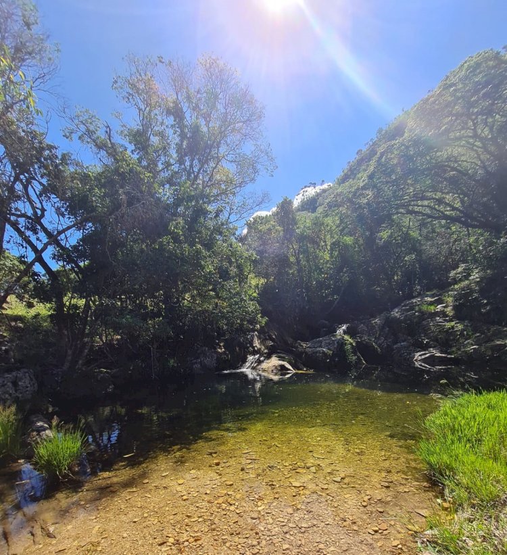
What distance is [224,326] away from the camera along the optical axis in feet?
53.8

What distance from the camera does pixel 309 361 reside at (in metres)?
21.2

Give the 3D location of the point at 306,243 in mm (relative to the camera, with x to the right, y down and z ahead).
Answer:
(6289, -4086, 33688)

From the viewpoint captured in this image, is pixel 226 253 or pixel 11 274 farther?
pixel 226 253

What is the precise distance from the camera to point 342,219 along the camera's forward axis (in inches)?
889

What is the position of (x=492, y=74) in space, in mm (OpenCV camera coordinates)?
(11632, -9904, 13836)

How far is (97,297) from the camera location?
12844 millimetres

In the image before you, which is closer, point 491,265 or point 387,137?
point 491,265

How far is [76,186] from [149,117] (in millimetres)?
10834

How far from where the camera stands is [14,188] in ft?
35.1

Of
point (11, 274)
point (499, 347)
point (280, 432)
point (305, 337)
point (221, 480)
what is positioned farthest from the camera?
point (305, 337)

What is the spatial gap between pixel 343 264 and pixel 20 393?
103 ft

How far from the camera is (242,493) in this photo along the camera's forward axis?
14.9 ft

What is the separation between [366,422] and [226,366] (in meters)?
16.0

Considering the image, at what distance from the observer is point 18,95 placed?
3.76m

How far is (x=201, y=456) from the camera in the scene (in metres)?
6.16

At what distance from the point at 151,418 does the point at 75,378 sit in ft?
19.4

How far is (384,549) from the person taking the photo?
124 inches

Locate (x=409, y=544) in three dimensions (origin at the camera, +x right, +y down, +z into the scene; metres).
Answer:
(1.74, 2.96, 3.15)

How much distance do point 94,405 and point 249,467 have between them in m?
9.14

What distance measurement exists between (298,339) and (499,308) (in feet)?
58.0

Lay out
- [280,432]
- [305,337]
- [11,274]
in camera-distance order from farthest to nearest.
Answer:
[305,337] > [11,274] > [280,432]

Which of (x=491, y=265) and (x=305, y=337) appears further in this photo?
(x=305, y=337)
